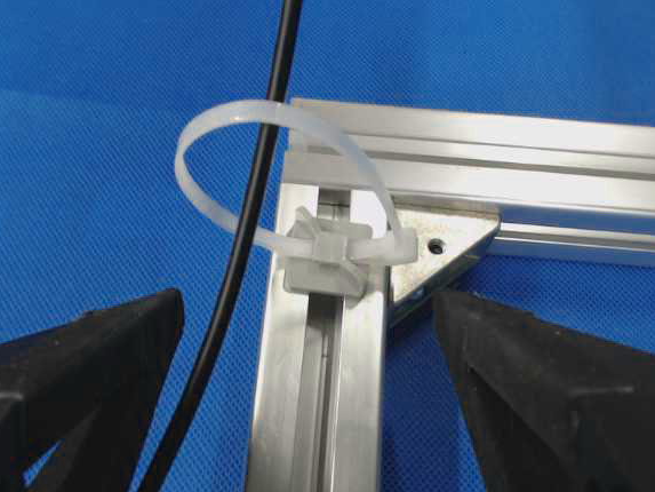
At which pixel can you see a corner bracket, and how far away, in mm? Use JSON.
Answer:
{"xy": [441, 256], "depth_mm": 184}

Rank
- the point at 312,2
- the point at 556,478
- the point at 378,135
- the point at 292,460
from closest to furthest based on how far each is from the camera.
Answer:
1. the point at 556,478
2. the point at 292,460
3. the point at 378,135
4. the point at 312,2

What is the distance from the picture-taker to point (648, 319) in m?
0.203

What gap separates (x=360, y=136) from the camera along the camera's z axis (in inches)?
7.76

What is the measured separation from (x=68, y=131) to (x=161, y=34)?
4.6 cm

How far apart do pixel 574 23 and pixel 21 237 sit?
0.190 meters

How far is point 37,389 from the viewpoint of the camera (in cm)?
9.7

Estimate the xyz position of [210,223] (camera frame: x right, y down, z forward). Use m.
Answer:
(-0.034, -0.006, 0.215)

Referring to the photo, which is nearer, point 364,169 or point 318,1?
point 364,169

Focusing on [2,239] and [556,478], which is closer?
[556,478]

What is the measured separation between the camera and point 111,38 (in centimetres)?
24.7

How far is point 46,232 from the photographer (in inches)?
8.37

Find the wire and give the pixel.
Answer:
(254, 176)

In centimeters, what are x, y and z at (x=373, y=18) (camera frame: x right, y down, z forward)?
(1.5, -7.6, 25.2)

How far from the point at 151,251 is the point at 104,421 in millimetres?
89

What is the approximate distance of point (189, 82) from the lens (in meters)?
0.238

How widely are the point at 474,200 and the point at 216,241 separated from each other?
7.4 cm

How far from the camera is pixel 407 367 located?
7.69 inches

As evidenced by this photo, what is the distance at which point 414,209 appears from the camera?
19.0 cm
